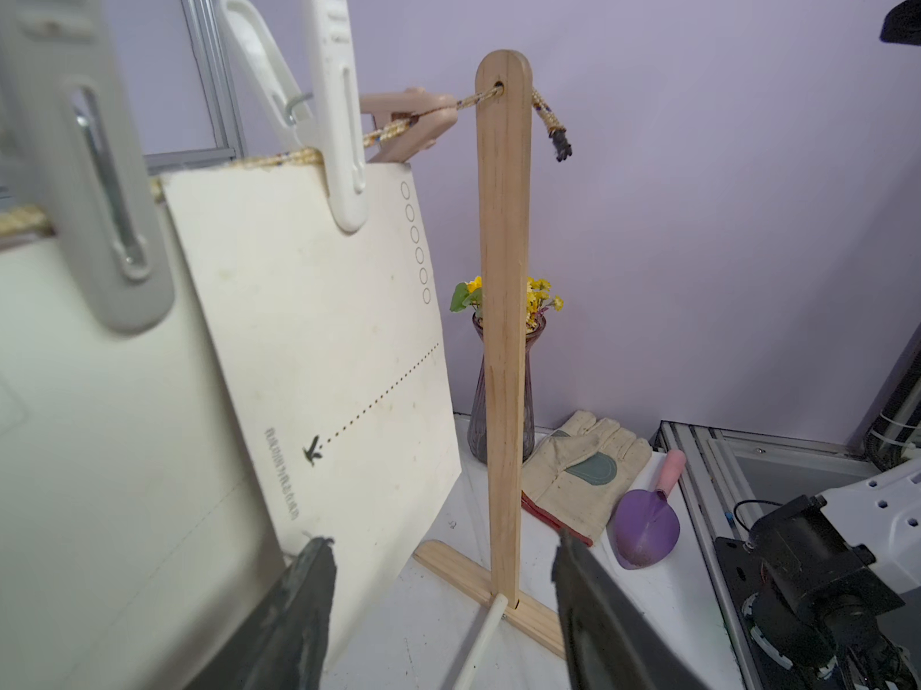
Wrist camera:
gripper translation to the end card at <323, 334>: Left: 3.8 cm, up: 3.6 cm, forward: 4.3 cm
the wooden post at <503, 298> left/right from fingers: Right: 3.5 cm
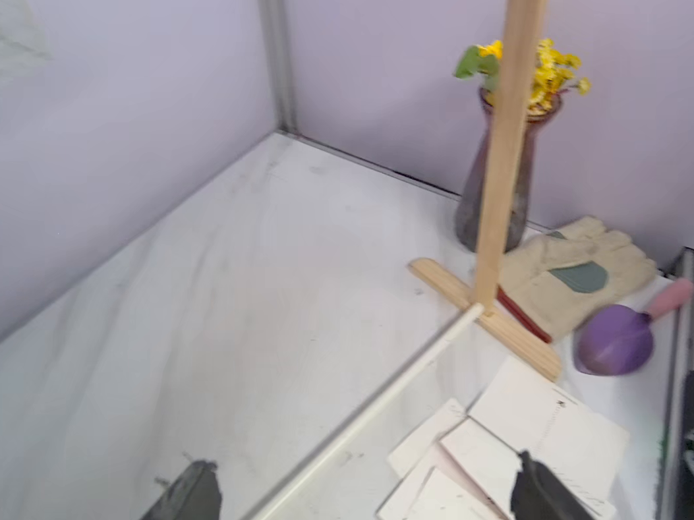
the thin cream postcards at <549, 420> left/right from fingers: Right: 19.1 cm
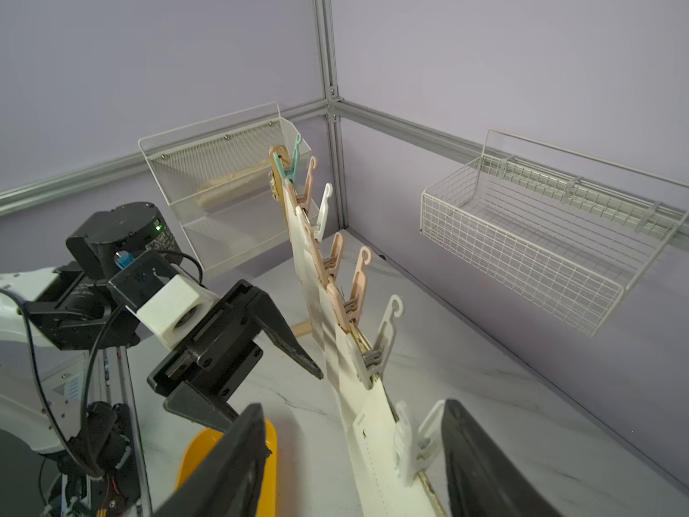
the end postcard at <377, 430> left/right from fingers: Right: 1.9 cm
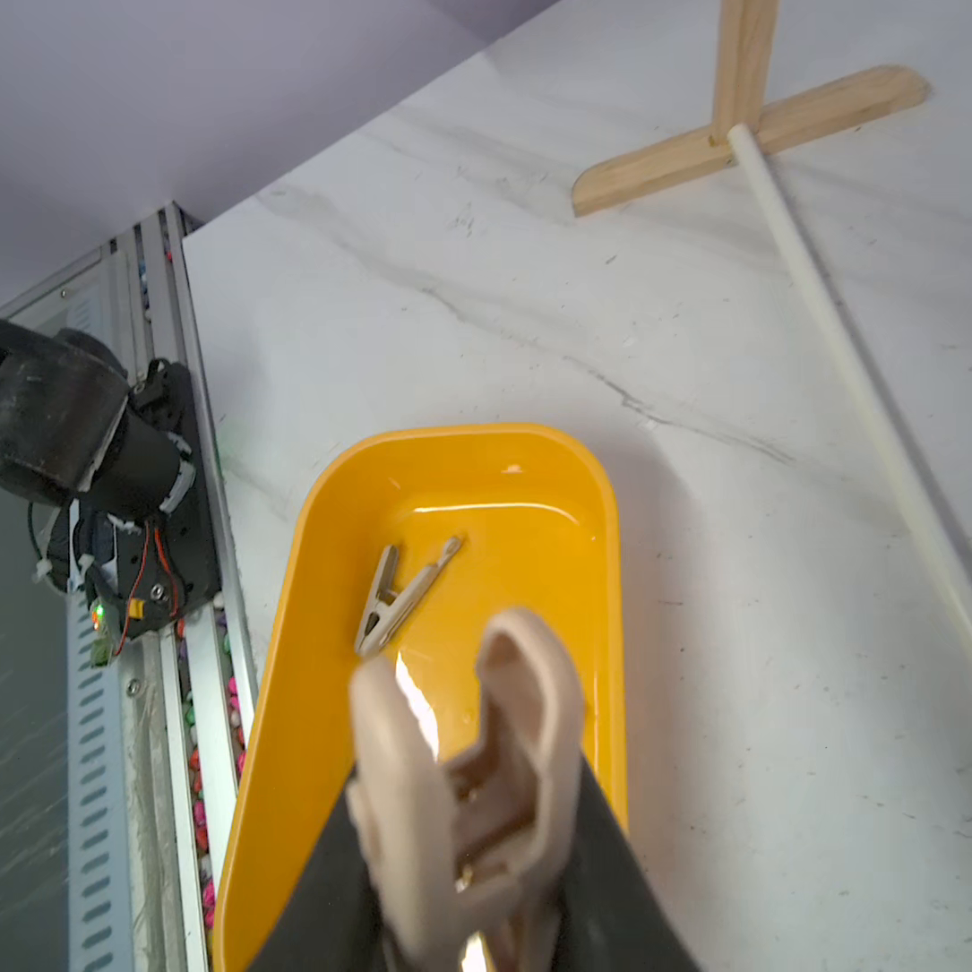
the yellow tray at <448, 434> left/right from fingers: Left: 1.0 cm
